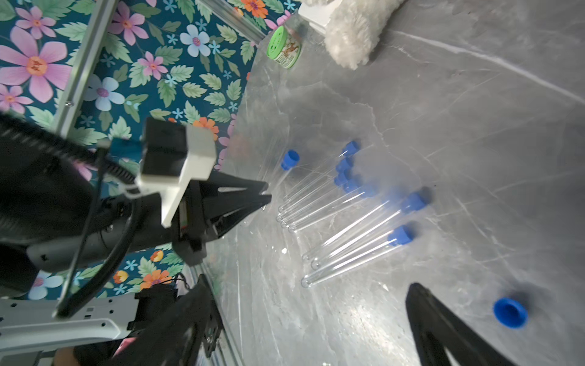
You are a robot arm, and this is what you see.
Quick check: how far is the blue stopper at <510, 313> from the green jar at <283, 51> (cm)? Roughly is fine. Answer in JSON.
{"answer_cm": 50}
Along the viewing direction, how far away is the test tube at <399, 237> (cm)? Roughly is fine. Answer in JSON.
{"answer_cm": 19}
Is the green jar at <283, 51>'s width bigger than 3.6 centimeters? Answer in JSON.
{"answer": true}
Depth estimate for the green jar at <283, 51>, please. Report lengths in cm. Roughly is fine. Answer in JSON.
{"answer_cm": 45}
